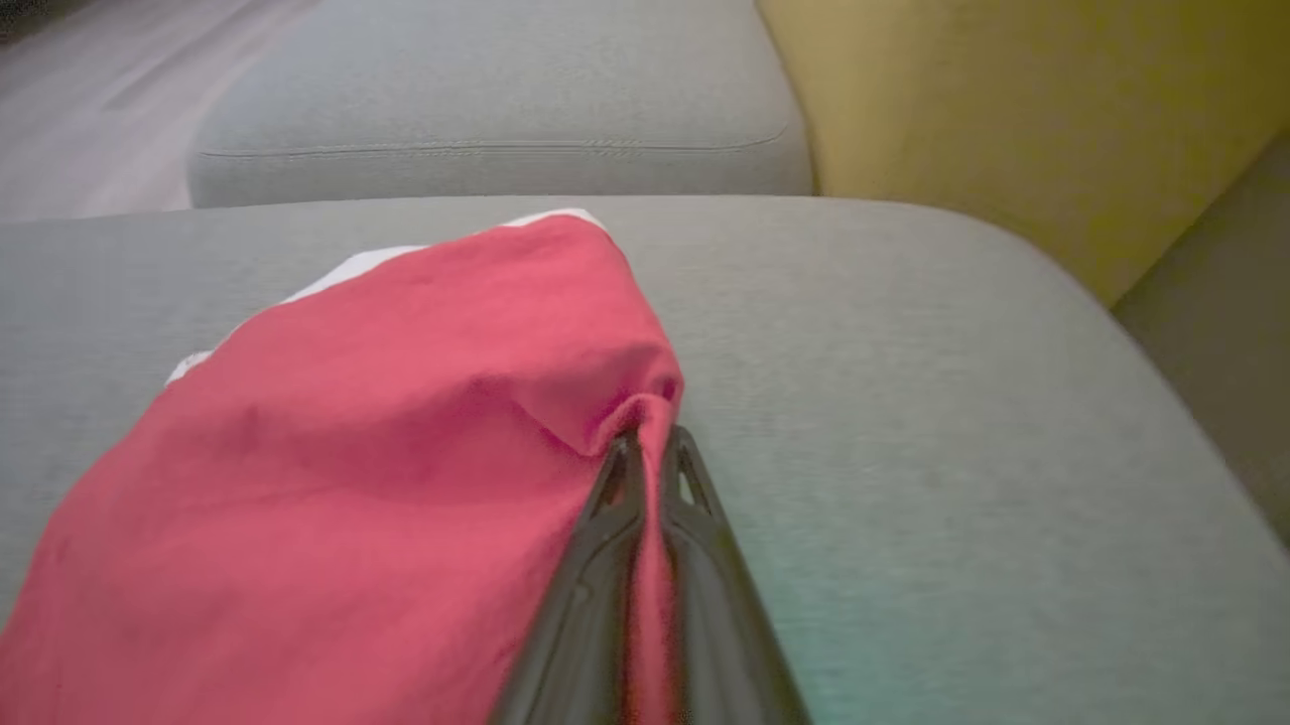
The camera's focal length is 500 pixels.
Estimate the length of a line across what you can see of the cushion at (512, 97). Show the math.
Actual size ≈ 54.0 cm
Edge pixels: (217, 104), (791, 92)
Apparent size = sqrt((791 - 217)^2 + (104 - 92)^2) = 574 px
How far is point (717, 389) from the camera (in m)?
0.200
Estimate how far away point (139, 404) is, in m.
0.184
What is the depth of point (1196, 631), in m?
0.153
